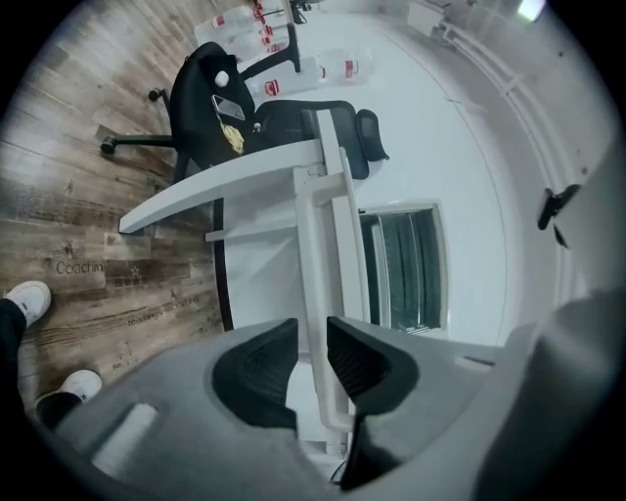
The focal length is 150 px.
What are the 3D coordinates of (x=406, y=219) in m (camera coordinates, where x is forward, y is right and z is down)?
(0.352, 0.249, -0.068)

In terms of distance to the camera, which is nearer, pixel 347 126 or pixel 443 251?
pixel 443 251

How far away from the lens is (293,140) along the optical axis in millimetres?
642

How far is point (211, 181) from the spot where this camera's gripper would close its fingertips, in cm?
30.3

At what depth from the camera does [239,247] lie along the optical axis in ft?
2.76

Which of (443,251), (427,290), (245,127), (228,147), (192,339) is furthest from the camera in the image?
(192,339)

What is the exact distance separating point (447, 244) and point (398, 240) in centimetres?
12.8

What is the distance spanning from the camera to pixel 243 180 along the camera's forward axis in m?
0.24

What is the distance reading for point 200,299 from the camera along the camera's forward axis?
722 mm

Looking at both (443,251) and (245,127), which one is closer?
(443,251)

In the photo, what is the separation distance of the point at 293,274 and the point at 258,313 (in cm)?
32.9

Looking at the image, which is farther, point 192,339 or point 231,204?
point 231,204

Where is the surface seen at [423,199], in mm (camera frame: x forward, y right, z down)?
(311, 276, -116)

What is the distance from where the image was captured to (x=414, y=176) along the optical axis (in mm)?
764

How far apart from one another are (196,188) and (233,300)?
0.78 meters

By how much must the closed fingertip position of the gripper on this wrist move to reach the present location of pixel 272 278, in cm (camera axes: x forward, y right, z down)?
(69.4, -23.6, 13.3)

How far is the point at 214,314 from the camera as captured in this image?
80.6cm

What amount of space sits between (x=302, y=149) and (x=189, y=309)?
935 mm

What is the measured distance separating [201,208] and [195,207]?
0.192 feet

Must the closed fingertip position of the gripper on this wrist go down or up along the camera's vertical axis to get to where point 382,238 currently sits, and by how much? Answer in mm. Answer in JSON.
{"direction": "up", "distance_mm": 71}

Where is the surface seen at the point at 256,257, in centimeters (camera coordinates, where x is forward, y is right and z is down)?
(82.2, -32.5, 7.2)

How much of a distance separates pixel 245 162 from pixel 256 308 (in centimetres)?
80.3

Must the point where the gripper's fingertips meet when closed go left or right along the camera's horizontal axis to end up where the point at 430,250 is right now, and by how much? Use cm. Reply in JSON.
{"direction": "right", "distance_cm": 30.3}

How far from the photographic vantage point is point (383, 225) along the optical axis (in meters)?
0.35

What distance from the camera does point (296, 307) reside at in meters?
0.78

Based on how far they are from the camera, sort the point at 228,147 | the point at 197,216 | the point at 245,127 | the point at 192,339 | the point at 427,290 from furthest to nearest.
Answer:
the point at 197,216 > the point at 192,339 > the point at 245,127 > the point at 228,147 > the point at 427,290

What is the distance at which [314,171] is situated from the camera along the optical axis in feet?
0.72
